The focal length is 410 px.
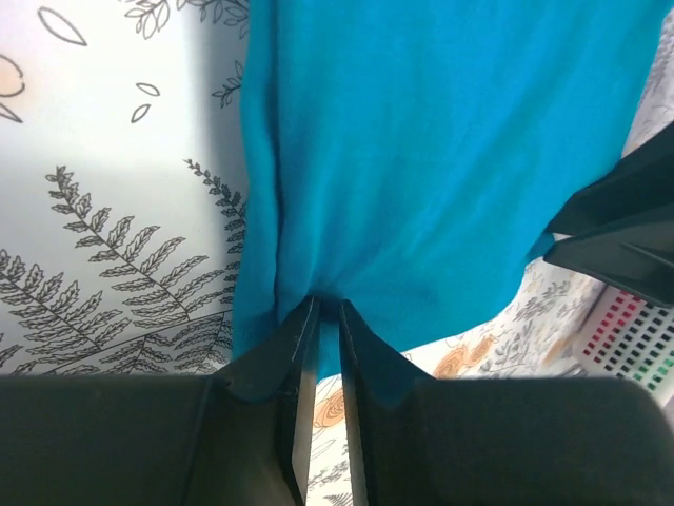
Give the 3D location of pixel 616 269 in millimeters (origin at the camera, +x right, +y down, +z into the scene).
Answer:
(157, 7, 223)

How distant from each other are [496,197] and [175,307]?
126 mm

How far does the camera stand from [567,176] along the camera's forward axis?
0.204m

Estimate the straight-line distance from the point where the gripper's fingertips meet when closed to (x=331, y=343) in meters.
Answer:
0.014

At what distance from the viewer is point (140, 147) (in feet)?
0.307

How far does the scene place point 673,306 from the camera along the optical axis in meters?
0.226

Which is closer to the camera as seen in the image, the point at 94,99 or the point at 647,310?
the point at 94,99

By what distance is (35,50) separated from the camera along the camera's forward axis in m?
0.075

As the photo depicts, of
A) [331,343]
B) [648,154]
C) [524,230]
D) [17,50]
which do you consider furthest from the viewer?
[648,154]

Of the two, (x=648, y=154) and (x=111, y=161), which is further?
(x=648, y=154)

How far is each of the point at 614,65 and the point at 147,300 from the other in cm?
22.1

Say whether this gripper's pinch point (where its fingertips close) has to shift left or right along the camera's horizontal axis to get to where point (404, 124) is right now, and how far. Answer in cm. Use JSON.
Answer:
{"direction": "right", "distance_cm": 2.3}

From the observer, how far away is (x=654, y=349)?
43.3 cm

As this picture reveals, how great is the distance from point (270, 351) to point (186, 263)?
0.130ft

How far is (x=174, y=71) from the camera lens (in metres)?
0.091

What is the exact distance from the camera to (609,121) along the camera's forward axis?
0.204 meters

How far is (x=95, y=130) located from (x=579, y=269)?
232 mm

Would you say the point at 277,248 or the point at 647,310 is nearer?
the point at 277,248

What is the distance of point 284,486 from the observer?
0.246 ft

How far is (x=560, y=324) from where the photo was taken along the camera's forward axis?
434 millimetres

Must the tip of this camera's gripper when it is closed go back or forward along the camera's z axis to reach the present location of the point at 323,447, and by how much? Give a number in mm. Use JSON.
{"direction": "forward", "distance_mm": 72}

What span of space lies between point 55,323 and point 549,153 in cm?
19.0

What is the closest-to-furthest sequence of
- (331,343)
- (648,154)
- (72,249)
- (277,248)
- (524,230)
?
1. (72,249)
2. (277,248)
3. (331,343)
4. (524,230)
5. (648,154)

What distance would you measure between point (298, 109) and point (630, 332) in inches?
19.84

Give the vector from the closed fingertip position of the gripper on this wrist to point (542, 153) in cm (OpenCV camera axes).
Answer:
(9.2, -6.2, 2.4)

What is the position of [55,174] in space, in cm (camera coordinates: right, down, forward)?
(-5.7, -1.7, 8.6)

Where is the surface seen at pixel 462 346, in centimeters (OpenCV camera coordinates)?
(9.1, 6.1, 28.0)
